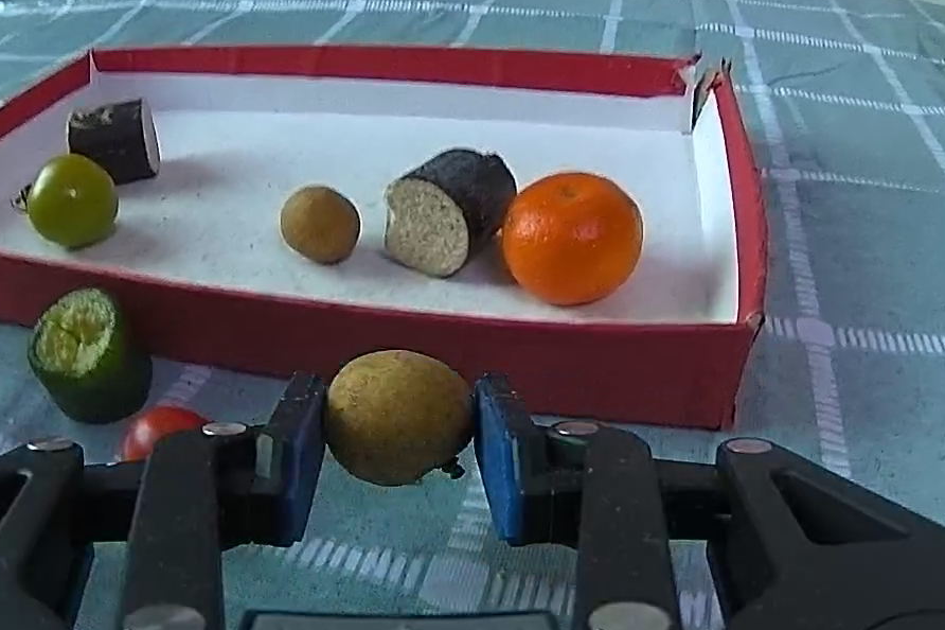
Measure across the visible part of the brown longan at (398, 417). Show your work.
Physical size ≈ 2.4 cm
Opposite edges: (398, 350), (398, 486)
Size in pixels = 486 - 350 = 136 px
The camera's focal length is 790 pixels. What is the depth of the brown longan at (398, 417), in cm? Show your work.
Distance from the camera = focal length · physical size / size in pixels = 790 · 2.4 / 136 = 13.9 cm
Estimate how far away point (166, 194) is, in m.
0.320
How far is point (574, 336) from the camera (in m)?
0.183
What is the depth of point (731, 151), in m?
0.273
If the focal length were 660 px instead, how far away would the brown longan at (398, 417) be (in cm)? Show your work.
Distance from the camera = focal length · physical size / size in pixels = 660 · 2.4 / 136 = 11.6 cm
